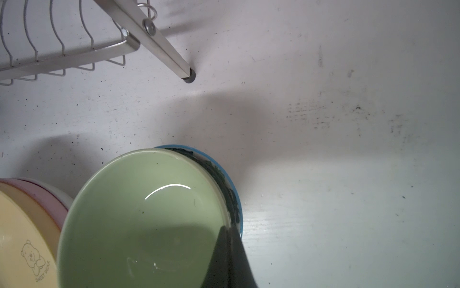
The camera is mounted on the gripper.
In the gripper's forward direction, the gap from the tips to the pale green bowl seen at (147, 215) measures 1.3 in.
To line up with the pale green bowl, the gripper must shift left.
